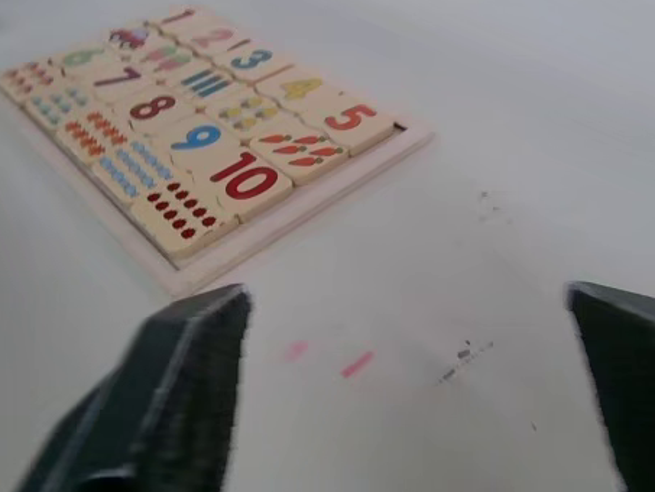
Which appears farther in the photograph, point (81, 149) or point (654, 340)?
point (81, 149)

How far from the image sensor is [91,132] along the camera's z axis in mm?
256

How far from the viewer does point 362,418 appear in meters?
0.151

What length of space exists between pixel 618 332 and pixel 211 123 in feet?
0.671

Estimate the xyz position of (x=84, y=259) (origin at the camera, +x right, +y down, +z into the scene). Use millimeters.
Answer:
(-87, 5, 204)

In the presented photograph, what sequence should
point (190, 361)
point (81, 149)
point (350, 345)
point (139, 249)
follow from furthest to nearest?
point (81, 149) → point (139, 249) → point (350, 345) → point (190, 361)

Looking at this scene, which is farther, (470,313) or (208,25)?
(208,25)

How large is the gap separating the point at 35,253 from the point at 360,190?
0.122m

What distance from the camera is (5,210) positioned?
0.228 meters

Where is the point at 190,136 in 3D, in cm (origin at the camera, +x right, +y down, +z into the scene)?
(-5.9, -4.6, 24.6)

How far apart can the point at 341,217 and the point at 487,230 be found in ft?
0.172

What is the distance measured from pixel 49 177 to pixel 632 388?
23.3 cm

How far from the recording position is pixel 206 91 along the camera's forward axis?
27.1 cm

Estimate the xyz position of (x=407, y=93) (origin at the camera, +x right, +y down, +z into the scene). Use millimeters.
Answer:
(37, -70, 261)

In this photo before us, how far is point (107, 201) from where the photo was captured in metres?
0.224

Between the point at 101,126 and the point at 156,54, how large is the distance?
0.214ft

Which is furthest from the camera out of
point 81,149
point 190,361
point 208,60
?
point 208,60

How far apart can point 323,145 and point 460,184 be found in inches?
2.31

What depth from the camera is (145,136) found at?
0.817 ft

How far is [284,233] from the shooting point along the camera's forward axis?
0.204 meters

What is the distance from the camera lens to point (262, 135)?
0.794 feet

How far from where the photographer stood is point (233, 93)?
0.268m
